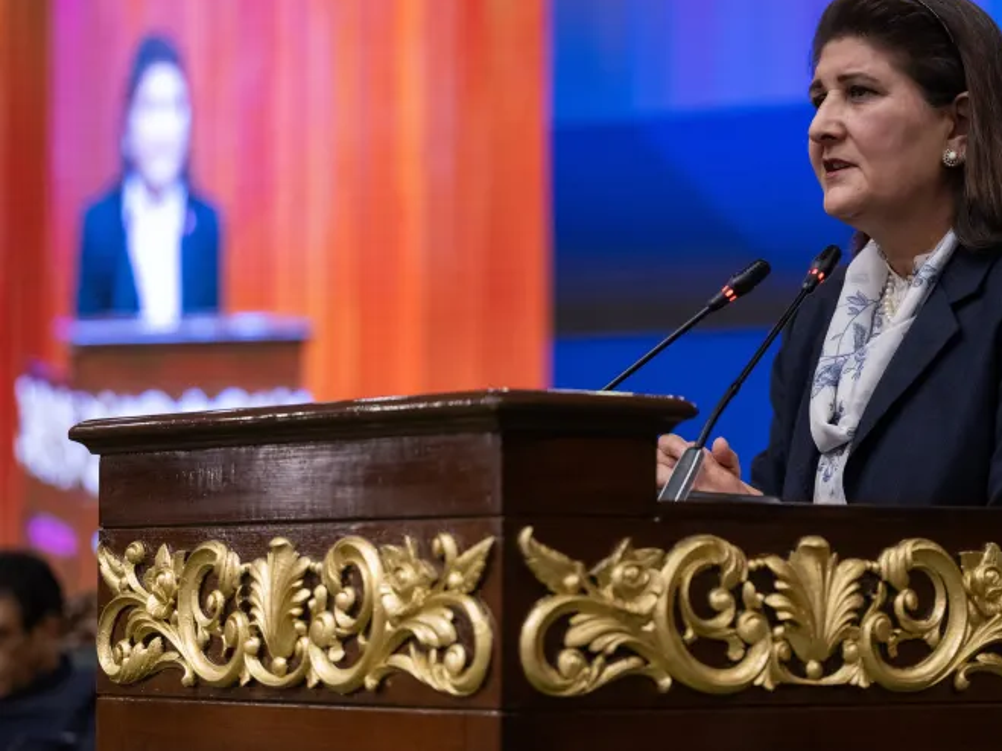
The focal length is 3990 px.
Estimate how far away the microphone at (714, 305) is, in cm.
452.3
